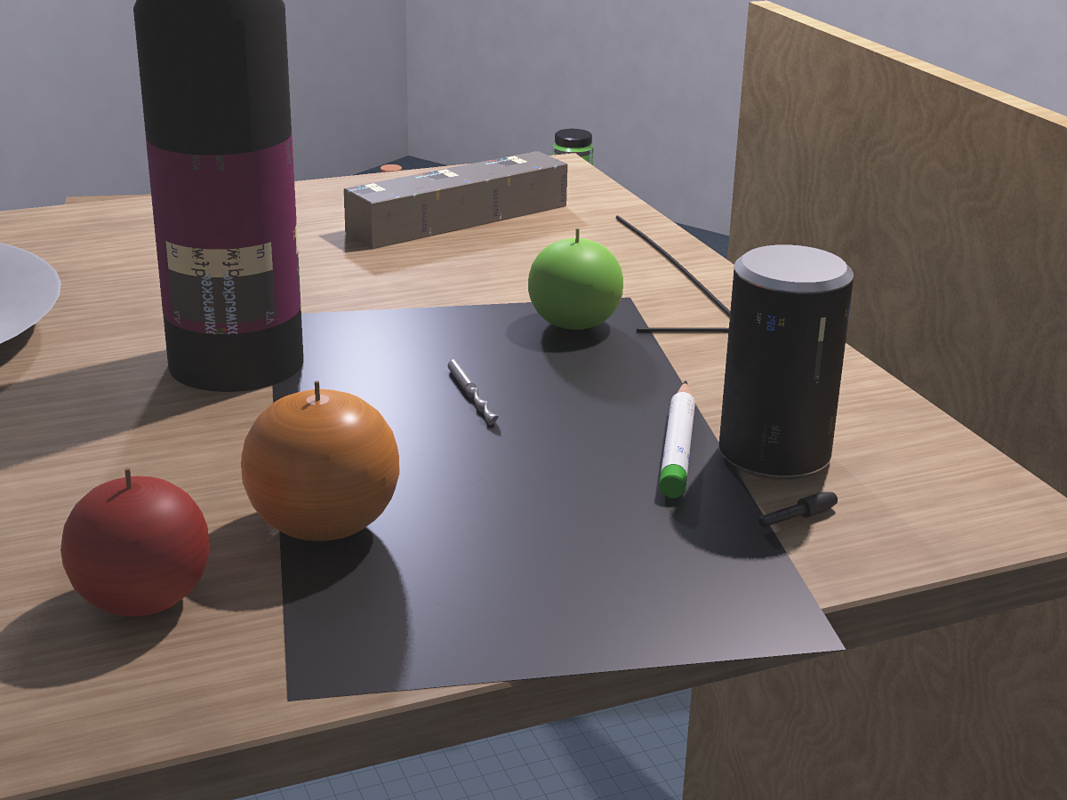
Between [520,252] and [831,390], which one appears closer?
[831,390]

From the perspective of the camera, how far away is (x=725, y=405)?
0.862 meters

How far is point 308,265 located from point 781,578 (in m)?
0.523

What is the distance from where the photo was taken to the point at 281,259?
0.927 metres

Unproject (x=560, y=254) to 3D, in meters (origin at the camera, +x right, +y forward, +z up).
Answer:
(0.018, 1.015, 0.099)

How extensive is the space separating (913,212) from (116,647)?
2.616ft

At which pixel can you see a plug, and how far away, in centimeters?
(801, 508), 81.3 centimeters

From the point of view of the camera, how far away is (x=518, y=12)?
13.116 ft

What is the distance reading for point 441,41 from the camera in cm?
419.0

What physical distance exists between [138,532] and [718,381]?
0.423 m

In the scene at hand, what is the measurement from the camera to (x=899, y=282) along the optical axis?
127.9 cm

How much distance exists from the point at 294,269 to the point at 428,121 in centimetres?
345.8

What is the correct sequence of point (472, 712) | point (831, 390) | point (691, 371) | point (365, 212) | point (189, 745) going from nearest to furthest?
point (189, 745) < point (472, 712) < point (831, 390) < point (691, 371) < point (365, 212)

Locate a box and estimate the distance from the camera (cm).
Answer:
[453, 198], 120.8 cm

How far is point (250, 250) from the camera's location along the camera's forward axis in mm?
908

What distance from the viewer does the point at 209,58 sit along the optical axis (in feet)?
2.793

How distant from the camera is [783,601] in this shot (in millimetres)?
746

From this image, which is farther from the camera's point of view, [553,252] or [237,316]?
[553,252]

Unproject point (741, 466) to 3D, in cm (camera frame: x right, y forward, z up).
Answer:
(12.0, 85.9, -3.8)
